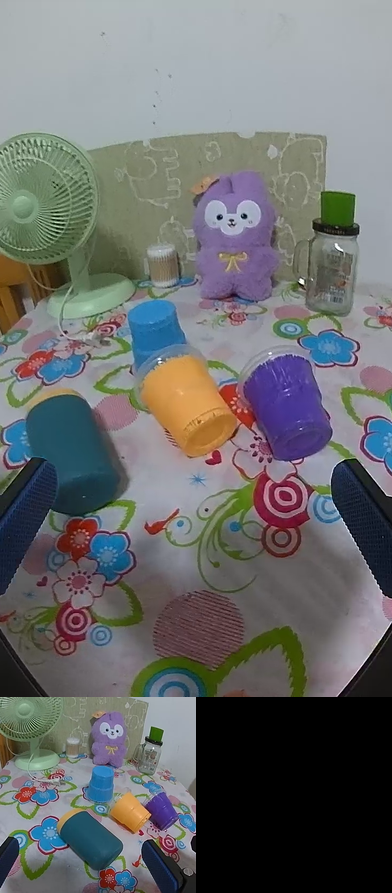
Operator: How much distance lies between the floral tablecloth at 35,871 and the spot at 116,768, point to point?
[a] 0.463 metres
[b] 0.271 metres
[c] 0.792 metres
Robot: a
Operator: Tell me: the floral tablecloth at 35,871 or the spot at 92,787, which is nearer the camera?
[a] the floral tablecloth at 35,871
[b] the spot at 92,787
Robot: a
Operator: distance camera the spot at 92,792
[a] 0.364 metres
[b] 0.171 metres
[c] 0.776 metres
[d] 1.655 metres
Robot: a
